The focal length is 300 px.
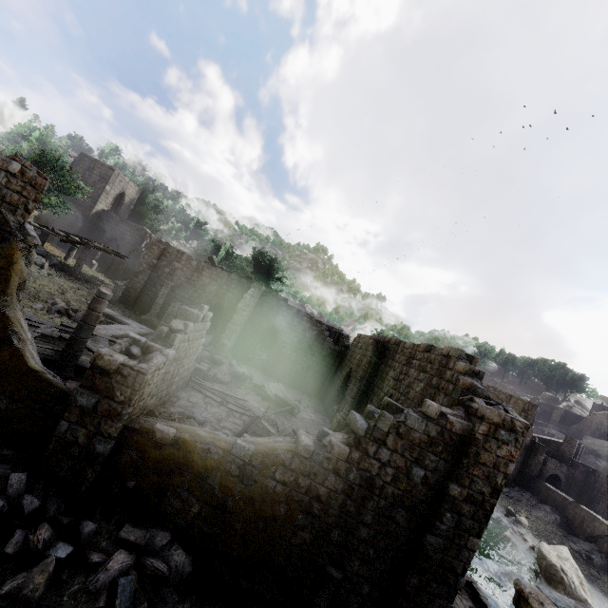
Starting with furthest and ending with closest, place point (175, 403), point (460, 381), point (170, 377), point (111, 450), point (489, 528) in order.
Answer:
point (489, 528) > point (175, 403) > point (170, 377) > point (460, 381) > point (111, 450)

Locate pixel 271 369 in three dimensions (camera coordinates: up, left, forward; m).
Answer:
(-5.92, 2.98, 27.64)

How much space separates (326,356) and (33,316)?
67.4ft

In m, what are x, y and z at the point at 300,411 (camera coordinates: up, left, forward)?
(-7.38, 0.23, 20.80)

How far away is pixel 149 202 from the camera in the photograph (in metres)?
39.2

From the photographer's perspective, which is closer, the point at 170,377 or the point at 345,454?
the point at 345,454

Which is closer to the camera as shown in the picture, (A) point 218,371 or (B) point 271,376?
(A) point 218,371

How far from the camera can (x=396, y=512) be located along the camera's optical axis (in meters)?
8.20

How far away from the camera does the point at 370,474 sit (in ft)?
27.0

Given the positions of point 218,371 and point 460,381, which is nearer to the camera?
point 460,381

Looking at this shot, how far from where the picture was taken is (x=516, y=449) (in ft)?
26.6

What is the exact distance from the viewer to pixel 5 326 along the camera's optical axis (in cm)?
777

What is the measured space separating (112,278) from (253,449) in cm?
3255

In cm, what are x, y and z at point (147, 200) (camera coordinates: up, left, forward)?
(1435, 2175, 4231)

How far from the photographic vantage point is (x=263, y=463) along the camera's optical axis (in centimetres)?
808

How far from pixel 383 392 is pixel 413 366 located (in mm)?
2662

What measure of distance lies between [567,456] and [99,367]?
183ft

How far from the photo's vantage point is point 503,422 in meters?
8.12

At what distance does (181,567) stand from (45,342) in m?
9.66

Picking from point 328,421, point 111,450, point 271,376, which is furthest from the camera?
point 271,376

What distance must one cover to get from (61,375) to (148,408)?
10.4 feet

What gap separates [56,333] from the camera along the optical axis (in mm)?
12562

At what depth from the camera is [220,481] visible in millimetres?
7945
